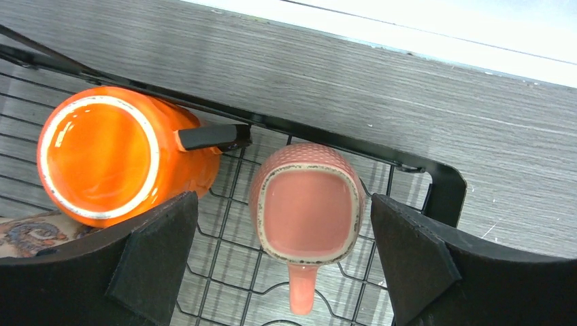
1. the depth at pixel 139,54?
About 27.9 cm
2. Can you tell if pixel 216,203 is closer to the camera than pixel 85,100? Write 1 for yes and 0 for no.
0
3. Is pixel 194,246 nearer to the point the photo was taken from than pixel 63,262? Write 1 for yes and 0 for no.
0
